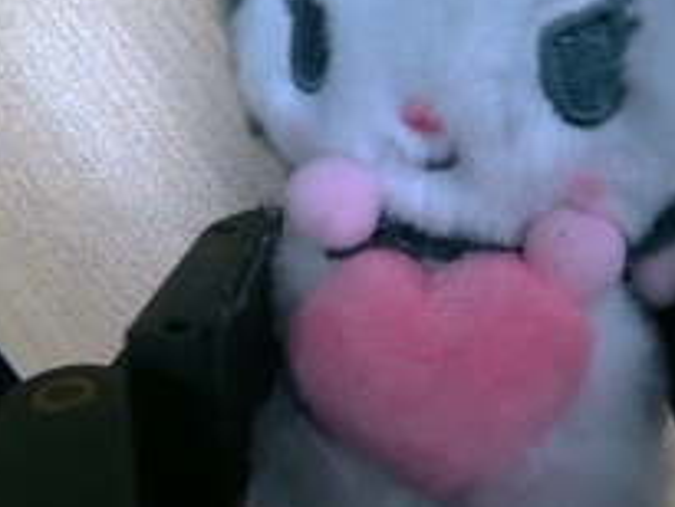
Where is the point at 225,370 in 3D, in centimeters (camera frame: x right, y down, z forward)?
(-1.1, 1.2, 7.4)

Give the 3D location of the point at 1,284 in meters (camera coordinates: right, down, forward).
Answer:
(-0.057, 0.005, 0.128)

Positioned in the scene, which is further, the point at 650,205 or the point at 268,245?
the point at 268,245

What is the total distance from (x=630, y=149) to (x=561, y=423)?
2.9 centimetres

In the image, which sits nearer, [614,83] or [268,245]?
[614,83]

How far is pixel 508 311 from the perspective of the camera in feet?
0.23

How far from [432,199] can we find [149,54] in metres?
0.07

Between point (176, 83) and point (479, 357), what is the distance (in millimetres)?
76

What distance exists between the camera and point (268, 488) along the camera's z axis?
81 millimetres

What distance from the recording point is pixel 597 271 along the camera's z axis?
0.07m

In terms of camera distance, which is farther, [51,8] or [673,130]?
[51,8]

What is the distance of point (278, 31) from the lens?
7.6 centimetres

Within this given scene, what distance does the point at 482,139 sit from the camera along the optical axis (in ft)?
0.23

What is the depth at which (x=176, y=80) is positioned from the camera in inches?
4.79

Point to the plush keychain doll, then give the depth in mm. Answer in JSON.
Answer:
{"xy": [485, 172], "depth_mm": 71}

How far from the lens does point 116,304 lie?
12.6 cm

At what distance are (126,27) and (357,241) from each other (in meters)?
0.07

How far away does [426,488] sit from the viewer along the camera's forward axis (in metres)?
0.07
